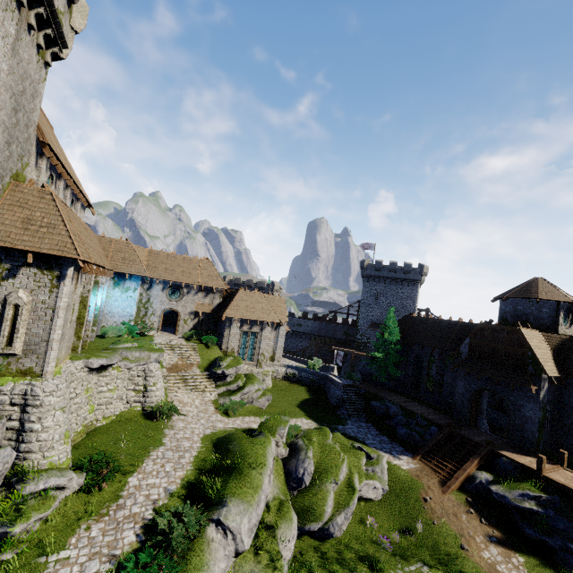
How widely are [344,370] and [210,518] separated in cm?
4348

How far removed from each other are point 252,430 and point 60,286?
1560cm

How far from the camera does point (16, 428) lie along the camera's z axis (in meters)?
12.1

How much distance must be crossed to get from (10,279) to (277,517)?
55.6ft

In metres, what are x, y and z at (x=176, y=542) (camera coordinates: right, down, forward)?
(-4.08, 9.50, 10.65)

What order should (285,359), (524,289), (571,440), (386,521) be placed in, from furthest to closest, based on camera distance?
1. (285,359)
2. (524,289)
3. (571,440)
4. (386,521)

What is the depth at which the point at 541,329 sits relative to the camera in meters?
24.3

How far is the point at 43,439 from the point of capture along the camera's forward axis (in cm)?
1223

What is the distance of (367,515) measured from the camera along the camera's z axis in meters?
17.4

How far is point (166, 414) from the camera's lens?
19875 millimetres

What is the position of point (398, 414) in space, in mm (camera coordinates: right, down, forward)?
(10491, 11912, 26750)

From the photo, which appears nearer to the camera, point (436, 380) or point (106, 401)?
point (106, 401)

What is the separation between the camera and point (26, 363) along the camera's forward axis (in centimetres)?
1278

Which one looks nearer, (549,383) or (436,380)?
(549,383)

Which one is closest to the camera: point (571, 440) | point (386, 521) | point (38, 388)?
point (38, 388)

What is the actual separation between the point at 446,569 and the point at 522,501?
6.71m

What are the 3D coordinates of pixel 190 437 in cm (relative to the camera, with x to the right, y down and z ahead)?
(-618, 968, 1839)

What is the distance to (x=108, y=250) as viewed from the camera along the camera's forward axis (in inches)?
1082

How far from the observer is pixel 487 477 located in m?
19.0

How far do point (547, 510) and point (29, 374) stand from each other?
28.5 metres

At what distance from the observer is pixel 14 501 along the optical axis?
35.5 ft

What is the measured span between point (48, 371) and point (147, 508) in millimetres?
7549
